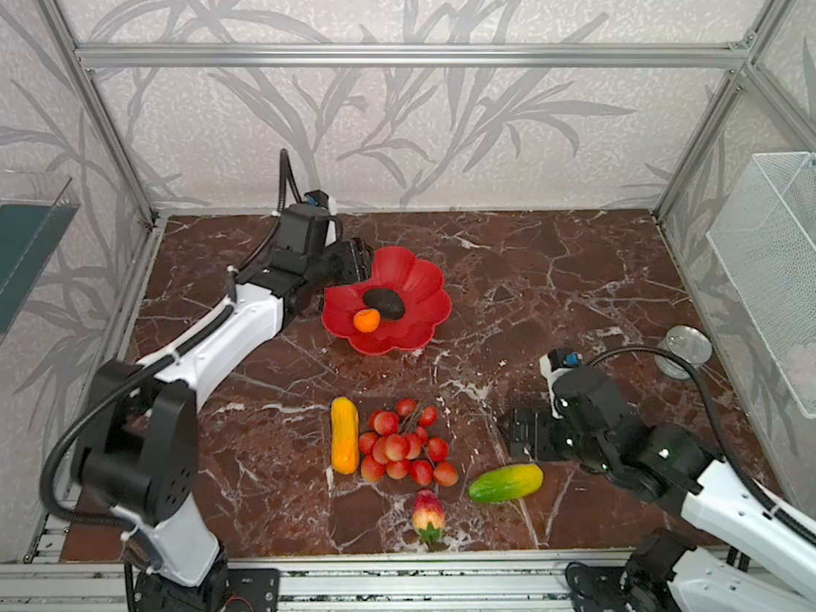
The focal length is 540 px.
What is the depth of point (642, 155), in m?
1.172
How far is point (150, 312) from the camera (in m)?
1.065
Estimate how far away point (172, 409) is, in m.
0.459
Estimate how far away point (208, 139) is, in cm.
112.9
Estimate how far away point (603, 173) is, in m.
1.218
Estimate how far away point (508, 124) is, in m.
1.115
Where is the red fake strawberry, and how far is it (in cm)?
(428, 515), 78.4 cm
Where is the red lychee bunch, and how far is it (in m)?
(399, 444), 0.816 m
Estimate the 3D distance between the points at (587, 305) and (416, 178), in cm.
45.3
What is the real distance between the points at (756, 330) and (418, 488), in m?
0.565
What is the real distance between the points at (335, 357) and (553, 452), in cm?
43.3
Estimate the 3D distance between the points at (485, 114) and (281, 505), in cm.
80.8
